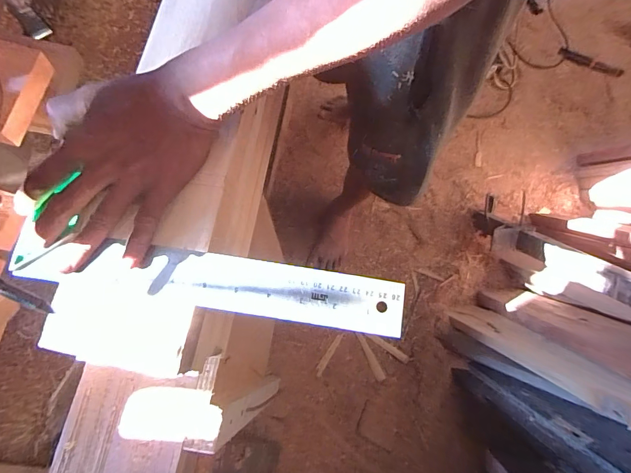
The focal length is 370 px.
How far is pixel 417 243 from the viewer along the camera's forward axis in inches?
44.98

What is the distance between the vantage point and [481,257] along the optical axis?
3.581 ft

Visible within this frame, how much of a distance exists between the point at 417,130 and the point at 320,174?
0.685 metres

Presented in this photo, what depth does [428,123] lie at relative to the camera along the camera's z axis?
20.60 inches

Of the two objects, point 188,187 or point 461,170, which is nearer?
point 188,187

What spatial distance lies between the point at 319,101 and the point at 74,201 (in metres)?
1.126

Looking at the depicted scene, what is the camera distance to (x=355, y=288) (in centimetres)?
28.6

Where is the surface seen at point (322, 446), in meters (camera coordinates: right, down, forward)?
(0.017, 0.501, 0.893)

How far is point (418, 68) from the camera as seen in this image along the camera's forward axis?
0.444 metres

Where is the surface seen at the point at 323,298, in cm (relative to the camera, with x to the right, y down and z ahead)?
(0.6, 4.7, 28.3)

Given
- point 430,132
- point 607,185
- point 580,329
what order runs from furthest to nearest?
point 607,185 > point 580,329 > point 430,132

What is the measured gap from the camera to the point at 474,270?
1.083 m

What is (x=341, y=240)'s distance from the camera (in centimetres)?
113.6

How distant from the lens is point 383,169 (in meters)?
0.657

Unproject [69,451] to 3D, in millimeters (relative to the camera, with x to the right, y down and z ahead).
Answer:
(-248, 217, 377)

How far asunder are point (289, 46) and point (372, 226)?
93.2 centimetres

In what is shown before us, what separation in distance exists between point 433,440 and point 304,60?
3.052 feet

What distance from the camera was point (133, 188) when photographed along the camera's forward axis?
287mm

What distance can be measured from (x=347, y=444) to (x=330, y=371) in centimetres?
17.7

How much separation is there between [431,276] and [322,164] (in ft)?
1.611

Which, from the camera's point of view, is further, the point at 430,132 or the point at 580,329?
the point at 580,329

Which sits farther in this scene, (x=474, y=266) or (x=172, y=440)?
(x=474, y=266)

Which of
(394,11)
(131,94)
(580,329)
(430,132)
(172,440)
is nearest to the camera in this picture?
(394,11)
